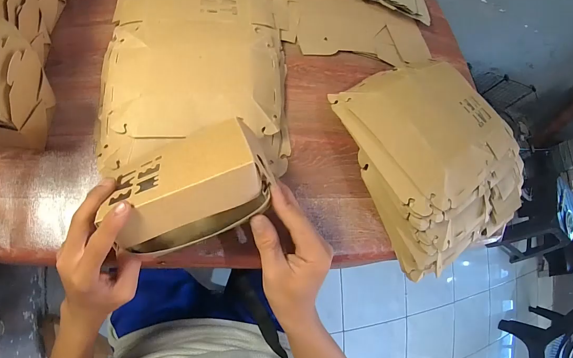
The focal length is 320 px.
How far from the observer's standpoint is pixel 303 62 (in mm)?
440

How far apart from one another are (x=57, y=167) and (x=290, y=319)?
315mm

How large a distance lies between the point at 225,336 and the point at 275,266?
233 millimetres

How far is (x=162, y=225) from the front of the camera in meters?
0.245

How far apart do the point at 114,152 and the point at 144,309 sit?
0.966ft

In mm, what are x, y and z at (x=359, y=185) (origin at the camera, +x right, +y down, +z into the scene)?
(95, 8, 414)

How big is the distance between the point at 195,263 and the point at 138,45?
0.270 metres

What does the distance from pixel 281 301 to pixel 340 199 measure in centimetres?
16.2

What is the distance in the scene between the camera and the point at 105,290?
0.787 ft

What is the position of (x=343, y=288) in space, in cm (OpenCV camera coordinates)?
(22.0, 39.2, 111.9)

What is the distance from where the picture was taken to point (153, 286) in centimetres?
49.7

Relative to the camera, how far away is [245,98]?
353 mm

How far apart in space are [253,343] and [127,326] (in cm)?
20.8

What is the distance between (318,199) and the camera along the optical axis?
395 mm

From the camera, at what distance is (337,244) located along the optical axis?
388 millimetres

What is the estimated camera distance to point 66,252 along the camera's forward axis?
22.4 centimetres

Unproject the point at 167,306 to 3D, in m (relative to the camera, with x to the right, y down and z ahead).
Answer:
(-0.192, 0.215, 0.481)

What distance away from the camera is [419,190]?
341mm
